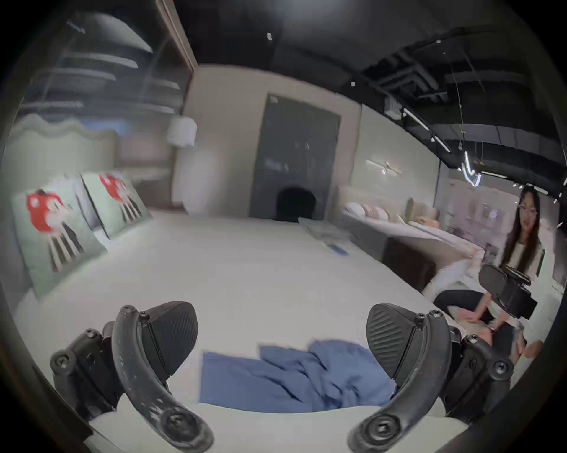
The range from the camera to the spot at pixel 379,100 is 270.4 cm.
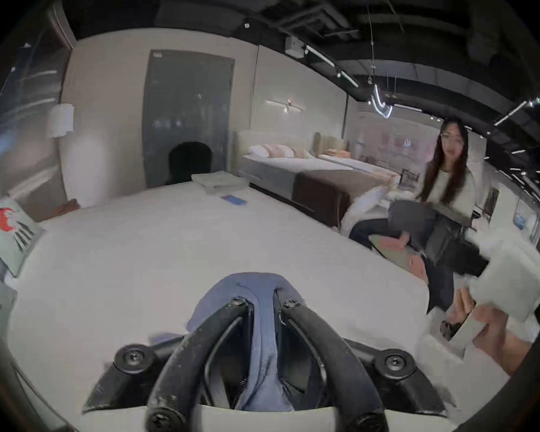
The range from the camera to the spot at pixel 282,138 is 329.6 cm.
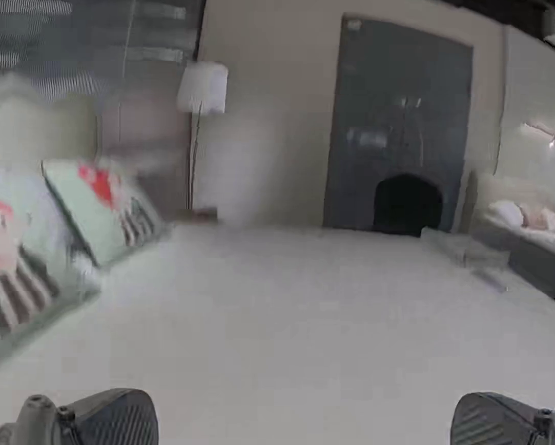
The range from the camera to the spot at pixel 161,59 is 198.8 cm.
